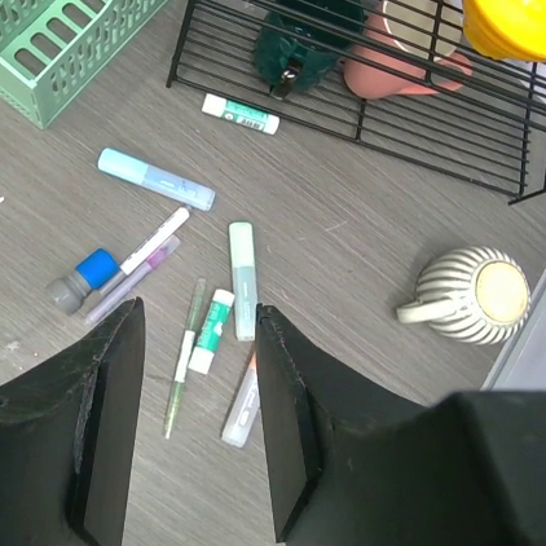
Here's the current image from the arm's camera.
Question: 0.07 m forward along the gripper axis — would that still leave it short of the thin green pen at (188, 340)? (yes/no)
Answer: Yes

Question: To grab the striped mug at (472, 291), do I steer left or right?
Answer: Right

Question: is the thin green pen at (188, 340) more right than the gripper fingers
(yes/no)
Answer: No

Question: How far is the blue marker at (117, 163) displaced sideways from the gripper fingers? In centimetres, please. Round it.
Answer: Left 9 cm

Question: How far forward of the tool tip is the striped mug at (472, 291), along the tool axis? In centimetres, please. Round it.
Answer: 20 cm

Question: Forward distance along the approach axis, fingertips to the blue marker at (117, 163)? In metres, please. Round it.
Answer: 0.30 m

